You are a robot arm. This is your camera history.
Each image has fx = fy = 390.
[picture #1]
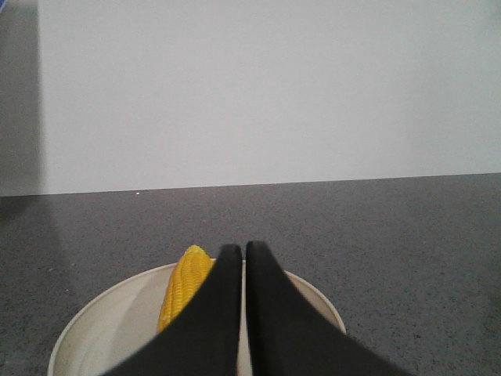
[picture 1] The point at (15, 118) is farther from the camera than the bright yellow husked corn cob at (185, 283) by 349 mm.
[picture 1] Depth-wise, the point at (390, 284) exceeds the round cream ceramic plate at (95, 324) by 79 mm.
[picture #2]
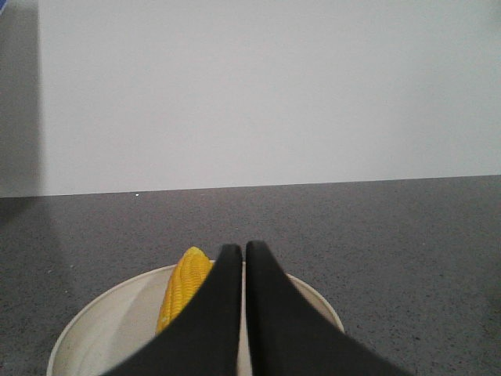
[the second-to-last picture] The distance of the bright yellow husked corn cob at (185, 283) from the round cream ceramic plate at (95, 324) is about 78 mm.
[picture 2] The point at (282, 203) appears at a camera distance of 594 mm.
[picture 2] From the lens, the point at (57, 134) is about 642 mm away.
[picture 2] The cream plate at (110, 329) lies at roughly 299 mm from the camera.
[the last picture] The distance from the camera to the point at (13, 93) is 618 mm.
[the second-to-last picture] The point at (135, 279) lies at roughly 339 mm from the camera.
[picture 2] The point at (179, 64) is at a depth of 623 mm.
